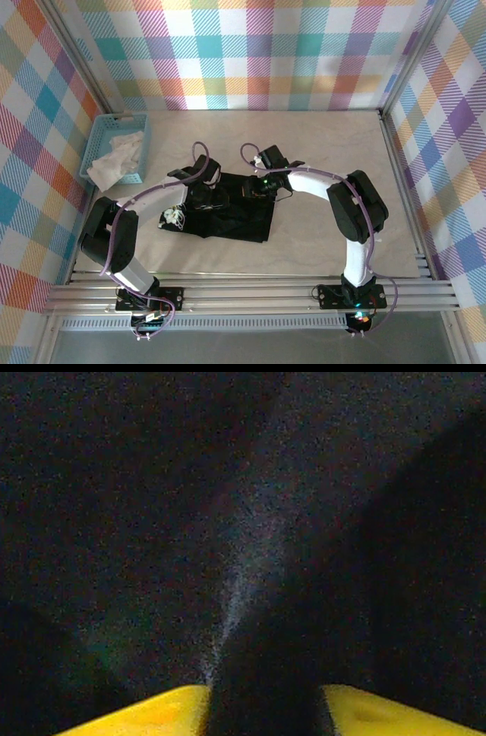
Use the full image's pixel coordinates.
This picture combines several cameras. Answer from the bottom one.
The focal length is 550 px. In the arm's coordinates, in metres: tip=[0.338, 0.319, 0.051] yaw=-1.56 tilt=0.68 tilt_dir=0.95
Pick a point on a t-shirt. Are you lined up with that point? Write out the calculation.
T-shirt: at (374, 449)
Going straight down, the gripper lands at: (264, 714)
Gap right in the image ≈ 0.016 m
Gap up in the image ≈ 0.045 m
Image right, in the arm's axes = (cos(yaw), sin(yaw)) = (cos(-1.56), sin(-1.56)) = (0.011, -1.000)
Image up, in the arm's axes = (-sin(yaw), cos(yaw)) = (1.000, 0.011)
Move = gap right × image right + gap up × image up = 0.016 × (0.011, -1.000) + 0.045 × (1.000, 0.011) = (0.045, -0.016) m
Target = tip + move = (0.338, 0.319) + (0.045, -0.016) = (0.383, 0.303) m
Length of the move = √(0.045² + (-0.016)²) = 0.048 m
Lined up (within 0.02 m)? 0.048 ≥ 0.02, so no
